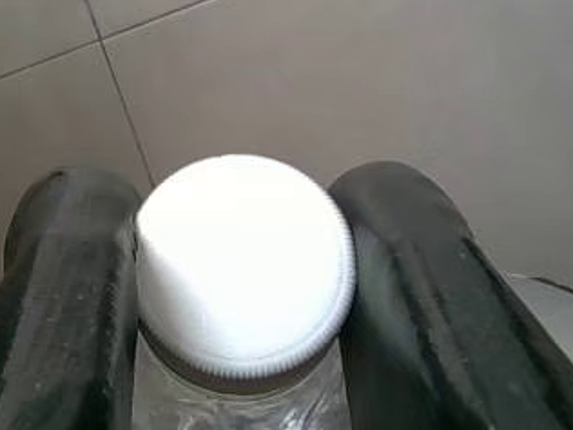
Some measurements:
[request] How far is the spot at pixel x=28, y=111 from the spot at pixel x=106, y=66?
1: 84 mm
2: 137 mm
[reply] 1: 84 mm
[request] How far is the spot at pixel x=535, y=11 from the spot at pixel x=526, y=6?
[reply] 9 mm.
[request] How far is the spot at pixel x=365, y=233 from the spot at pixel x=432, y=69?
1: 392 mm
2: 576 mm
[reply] 2: 576 mm
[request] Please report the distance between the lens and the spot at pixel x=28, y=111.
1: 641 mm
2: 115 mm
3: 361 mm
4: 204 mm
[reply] 1: 641 mm
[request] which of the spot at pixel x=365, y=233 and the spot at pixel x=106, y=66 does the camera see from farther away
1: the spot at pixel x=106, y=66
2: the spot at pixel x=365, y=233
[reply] 1: the spot at pixel x=106, y=66
